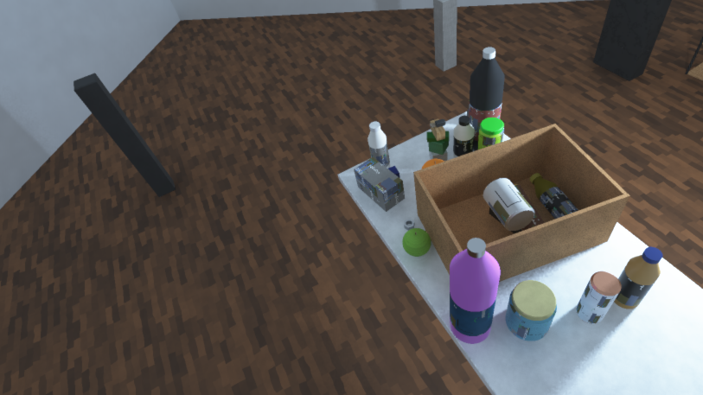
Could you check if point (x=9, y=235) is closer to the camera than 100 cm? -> No.
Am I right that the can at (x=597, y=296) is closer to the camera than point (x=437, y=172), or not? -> Yes.
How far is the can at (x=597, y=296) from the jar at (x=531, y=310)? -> Around 12.8 cm.
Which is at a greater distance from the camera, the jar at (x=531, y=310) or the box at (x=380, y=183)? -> The box.
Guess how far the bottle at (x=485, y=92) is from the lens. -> Around 109.6 cm.
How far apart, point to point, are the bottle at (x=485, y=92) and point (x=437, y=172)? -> Around 26.4 cm.
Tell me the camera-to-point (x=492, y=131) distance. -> Around 110.5 cm.
